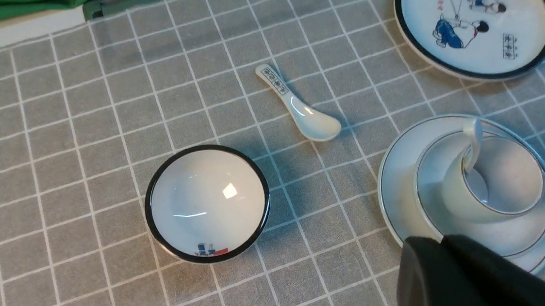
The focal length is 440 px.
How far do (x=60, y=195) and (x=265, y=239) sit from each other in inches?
8.39

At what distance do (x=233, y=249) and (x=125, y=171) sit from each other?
15.9 centimetres

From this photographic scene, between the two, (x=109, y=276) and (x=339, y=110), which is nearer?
(x=109, y=276)

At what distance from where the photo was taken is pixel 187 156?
41.2 centimetres

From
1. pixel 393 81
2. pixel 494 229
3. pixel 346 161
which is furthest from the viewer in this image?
pixel 393 81

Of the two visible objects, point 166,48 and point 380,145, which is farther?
point 166,48

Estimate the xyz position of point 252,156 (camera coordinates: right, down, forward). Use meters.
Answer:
(-0.021, 0.003, 0.471)

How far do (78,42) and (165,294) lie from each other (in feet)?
1.034

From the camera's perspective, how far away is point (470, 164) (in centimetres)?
37.8

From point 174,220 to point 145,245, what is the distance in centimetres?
5.2

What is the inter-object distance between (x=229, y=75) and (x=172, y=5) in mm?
124

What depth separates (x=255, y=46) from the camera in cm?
52.7

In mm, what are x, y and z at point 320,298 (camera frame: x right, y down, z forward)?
(45, 139, 415)

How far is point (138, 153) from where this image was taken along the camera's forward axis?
0.467 meters

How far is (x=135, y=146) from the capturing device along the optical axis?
18.50 inches

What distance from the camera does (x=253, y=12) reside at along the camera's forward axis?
1.789 feet

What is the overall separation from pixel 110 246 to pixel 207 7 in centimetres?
30.9

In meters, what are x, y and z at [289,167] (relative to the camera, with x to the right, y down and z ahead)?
(0.018, 0.015, 0.467)

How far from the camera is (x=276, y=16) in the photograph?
0.545m

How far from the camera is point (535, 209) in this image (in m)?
0.411

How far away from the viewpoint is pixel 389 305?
0.415 meters

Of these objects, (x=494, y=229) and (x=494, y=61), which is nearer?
(x=494, y=229)

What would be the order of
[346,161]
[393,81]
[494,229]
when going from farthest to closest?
[393,81] > [346,161] > [494,229]
